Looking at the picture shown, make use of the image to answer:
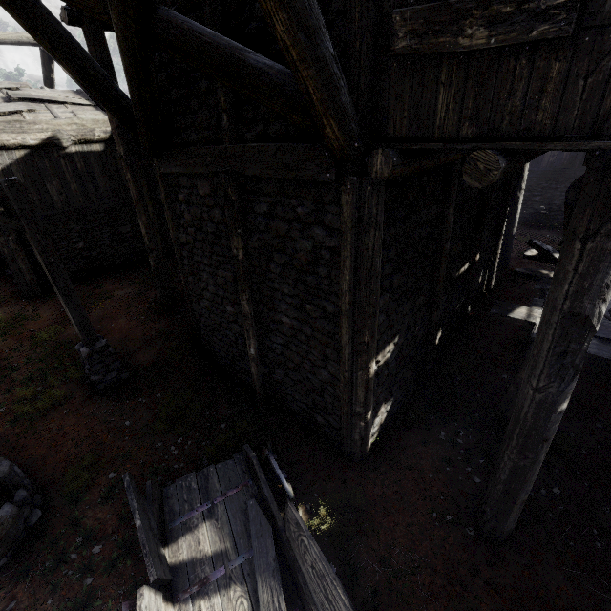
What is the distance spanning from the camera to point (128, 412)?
22.9ft

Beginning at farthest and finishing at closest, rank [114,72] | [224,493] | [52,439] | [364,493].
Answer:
[114,72] > [52,439] > [364,493] > [224,493]

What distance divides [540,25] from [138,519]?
20.9 feet

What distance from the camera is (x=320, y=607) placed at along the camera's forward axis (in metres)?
3.20

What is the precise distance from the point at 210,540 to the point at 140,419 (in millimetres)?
3653

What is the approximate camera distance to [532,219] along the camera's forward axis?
15625mm

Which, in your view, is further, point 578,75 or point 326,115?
point 326,115

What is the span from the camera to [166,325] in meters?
9.33

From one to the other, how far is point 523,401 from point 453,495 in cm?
276

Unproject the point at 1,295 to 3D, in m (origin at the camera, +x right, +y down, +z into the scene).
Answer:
(-10.96, -0.36, 11.02)

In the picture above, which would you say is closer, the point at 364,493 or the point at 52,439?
the point at 364,493

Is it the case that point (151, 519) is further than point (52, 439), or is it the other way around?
point (52, 439)

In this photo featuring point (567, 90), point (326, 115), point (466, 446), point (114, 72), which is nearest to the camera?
point (567, 90)

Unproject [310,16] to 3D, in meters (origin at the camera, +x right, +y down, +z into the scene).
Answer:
(0.04, -2.31, 2.44)

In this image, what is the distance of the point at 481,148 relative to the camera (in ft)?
8.95

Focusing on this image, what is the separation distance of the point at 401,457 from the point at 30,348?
10232mm

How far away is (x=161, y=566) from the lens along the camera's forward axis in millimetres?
3633

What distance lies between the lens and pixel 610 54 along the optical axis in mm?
2139

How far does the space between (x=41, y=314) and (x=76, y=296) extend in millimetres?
5409

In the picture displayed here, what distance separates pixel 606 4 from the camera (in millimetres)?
2062

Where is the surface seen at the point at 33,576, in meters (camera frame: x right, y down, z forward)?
(-3.97, 3.96, 4.47)

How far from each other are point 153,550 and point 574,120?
19.9 ft

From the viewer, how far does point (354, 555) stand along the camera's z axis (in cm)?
458
